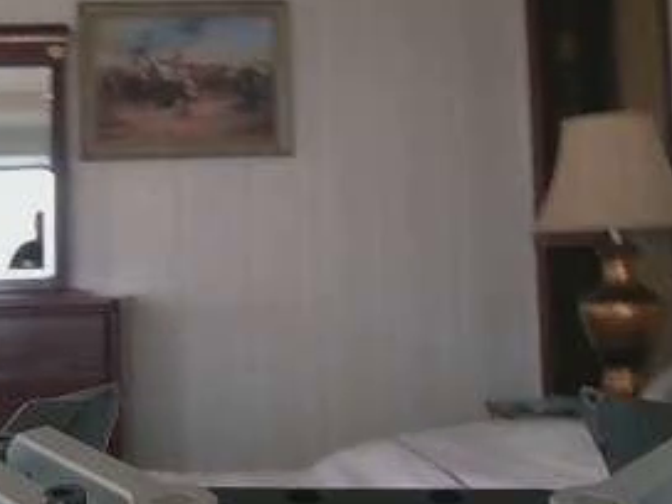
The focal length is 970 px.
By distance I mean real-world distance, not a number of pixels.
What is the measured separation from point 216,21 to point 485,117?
1.079 m

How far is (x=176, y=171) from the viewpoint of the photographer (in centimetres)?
350.8

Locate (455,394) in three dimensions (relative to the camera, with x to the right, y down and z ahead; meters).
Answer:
(0.438, 0.517, 3.622)

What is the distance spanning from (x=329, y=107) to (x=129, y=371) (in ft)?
3.963

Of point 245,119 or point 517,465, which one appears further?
point 245,119

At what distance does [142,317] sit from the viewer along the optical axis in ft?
11.412

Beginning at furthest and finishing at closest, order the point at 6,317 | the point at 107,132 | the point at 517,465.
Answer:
the point at 107,132
the point at 6,317
the point at 517,465

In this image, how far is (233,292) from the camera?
352.6cm

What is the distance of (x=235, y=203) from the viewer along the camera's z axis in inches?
139.19

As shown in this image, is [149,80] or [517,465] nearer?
[517,465]

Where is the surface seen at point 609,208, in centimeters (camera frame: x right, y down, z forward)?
(64.3, -10.5, 230.2)

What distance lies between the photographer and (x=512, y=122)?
3.689 metres

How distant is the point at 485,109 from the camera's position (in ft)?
12.065

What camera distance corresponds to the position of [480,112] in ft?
12.054

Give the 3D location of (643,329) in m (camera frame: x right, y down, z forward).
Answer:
(0.738, 0.184, 2.365)

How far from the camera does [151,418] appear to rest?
347.5 cm

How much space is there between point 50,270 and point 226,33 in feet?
3.524

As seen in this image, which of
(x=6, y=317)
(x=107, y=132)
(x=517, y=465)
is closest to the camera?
(x=517, y=465)

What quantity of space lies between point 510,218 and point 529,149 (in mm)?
278

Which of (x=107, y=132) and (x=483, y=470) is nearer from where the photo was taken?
(x=483, y=470)

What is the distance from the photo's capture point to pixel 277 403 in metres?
3.536

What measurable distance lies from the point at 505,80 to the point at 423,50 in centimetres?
33.4

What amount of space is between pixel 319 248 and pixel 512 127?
873 mm
